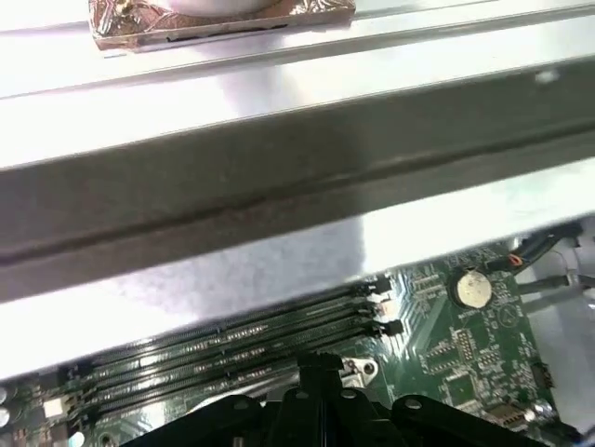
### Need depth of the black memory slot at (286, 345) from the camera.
Approx. 18 centimeters.

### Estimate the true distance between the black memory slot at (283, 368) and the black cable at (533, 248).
Approx. 16 centimeters.

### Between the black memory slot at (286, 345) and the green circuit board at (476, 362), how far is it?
Approx. 10 centimeters.

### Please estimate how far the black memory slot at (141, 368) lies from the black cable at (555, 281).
Approx. 24 centimeters.

